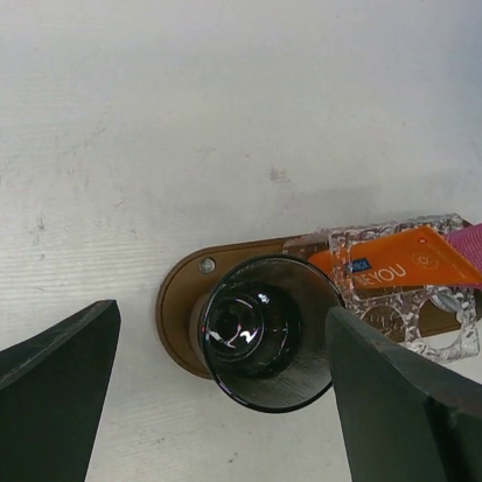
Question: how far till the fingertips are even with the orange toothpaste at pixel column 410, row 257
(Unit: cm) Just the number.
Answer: 7.7

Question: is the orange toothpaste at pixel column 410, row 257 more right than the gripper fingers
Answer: Yes

